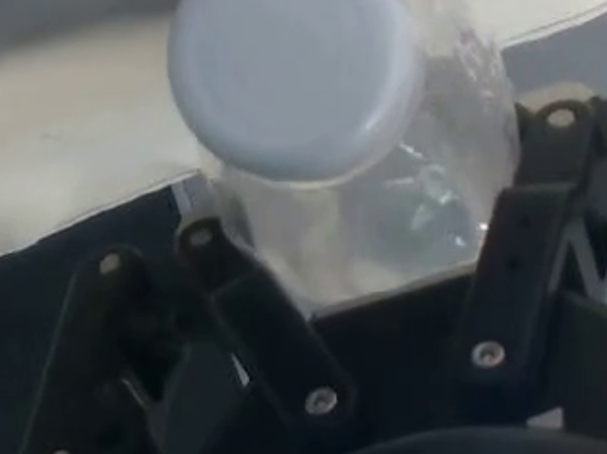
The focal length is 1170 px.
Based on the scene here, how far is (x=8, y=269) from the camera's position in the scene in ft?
2.92

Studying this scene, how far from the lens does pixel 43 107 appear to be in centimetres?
31.0

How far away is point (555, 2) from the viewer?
524 millimetres

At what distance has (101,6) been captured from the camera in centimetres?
22.3

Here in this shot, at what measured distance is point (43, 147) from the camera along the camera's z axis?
1.276 ft

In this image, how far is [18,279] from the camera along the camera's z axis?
2.953 ft
